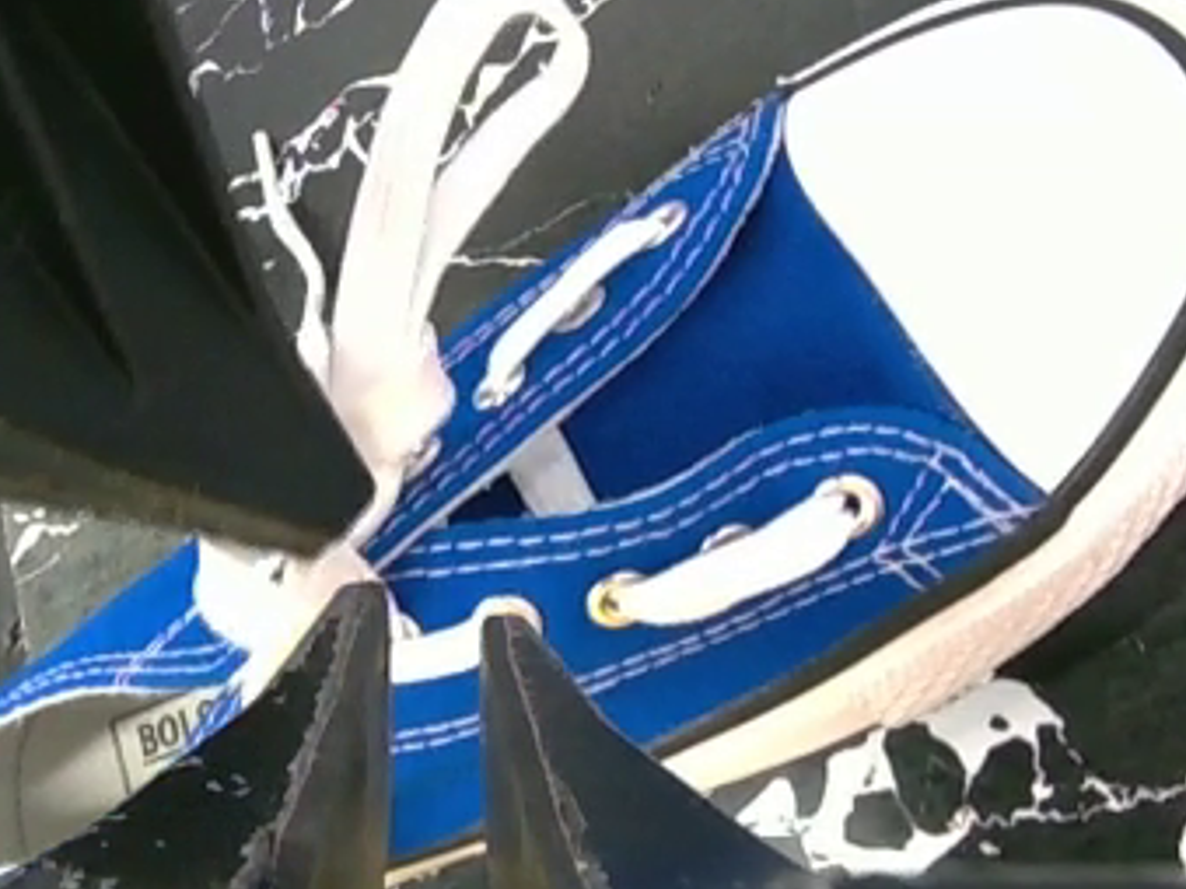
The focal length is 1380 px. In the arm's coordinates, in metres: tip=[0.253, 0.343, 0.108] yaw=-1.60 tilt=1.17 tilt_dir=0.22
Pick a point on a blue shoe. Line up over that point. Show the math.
Blue shoe: pixel (816, 432)
Going straight down, the gripper lands at: (625, 676)
Offset right in the picture ≈ 0.032 m
Offset up in the picture ≈ 0.029 m
Picture right, in the arm's axes = (cos(yaw), sin(yaw)) = (cos(-1.60), sin(-1.60)) = (-0.029, -1.000)
Picture up, in the arm's axes = (-sin(yaw), cos(yaw)) = (1.000, -0.029)
Move = offset right × picture right + offset up × picture up = 0.032 × (-0.029, -1.000) + 0.029 × (1.000, -0.029) = (0.028, -0.033) m
Target = tip + move = (0.253, 0.343) + (0.028, -0.033) = (0.281, 0.310) m
Distance to move = √(0.028² + (-0.033)²) = 0.043 m
Lined up already (within 0.02 m)? 0.043 ≥ 0.02, so no
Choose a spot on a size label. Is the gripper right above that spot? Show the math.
Size label: pixel (138, 729)
Going straight down, the gripper lands at: (625, 676)
Offset right in the picture ≈ -0.112 m
Offset up in the picture ≈ -0.004 m
Picture right, in the arm's axes = (cos(yaw), sin(yaw)) = (cos(-1.60), sin(-1.60)) = (-0.029, -1.000)
Picture up, in the arm's axes = (-sin(yaw), cos(yaw)) = (1.000, -0.029)
Move = offset right × picture right + offset up × picture up = -0.112 × (-0.029, -1.000) + (-0.004) × (1.000, -0.029) = (-0.001, 0.112) m
Target = tip + move = (0.253, 0.343) + (-0.001, 0.112) = (0.252, 0.455) m
Distance to move = √((-0.001)² + 0.112²) = 0.112 m
Lined up (within 0.02 m)? 0.112 ≥ 0.02, so no
